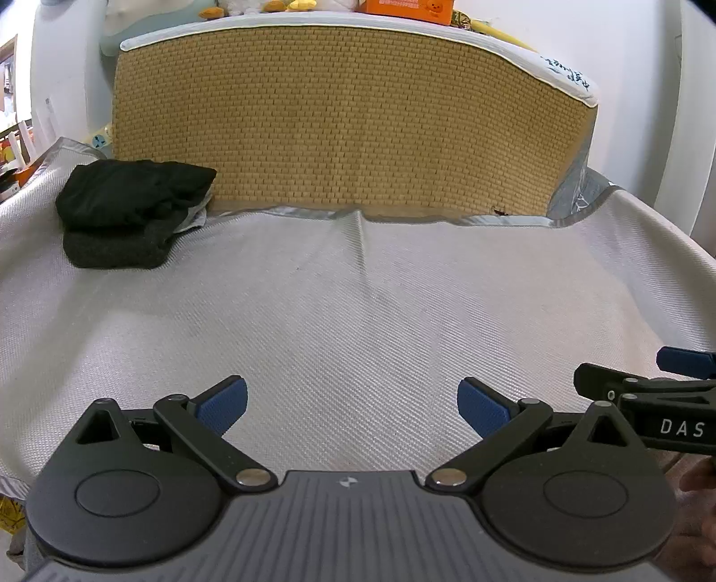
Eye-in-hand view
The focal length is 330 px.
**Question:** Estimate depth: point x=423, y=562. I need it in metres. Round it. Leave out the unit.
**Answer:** 0.04

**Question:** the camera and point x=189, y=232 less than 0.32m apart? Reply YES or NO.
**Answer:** NO

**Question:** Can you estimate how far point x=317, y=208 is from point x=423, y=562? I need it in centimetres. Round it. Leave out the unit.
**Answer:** 62

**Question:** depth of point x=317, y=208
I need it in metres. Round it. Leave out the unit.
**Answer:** 0.61

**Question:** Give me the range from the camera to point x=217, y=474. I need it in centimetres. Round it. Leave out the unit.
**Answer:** 6

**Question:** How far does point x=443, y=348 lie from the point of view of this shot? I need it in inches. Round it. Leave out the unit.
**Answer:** 15

